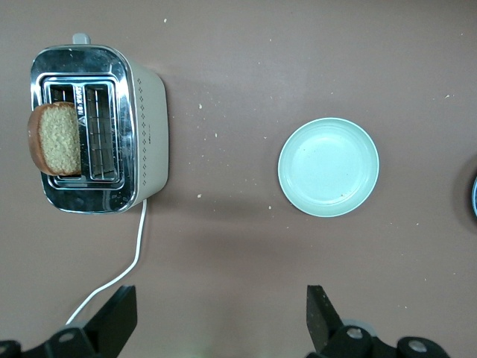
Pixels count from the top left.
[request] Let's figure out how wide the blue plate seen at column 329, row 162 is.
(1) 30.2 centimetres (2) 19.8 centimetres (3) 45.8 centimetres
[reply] (2) 19.8 centimetres
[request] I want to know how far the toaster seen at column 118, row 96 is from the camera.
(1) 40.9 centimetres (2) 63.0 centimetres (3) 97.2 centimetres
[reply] (1) 40.9 centimetres
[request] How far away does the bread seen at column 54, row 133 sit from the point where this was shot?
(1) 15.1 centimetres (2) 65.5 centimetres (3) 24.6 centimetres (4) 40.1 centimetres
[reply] (4) 40.1 centimetres
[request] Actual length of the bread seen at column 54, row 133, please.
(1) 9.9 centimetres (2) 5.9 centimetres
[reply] (1) 9.9 centimetres
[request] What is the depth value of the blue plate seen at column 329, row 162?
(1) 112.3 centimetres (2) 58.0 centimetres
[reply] (2) 58.0 centimetres
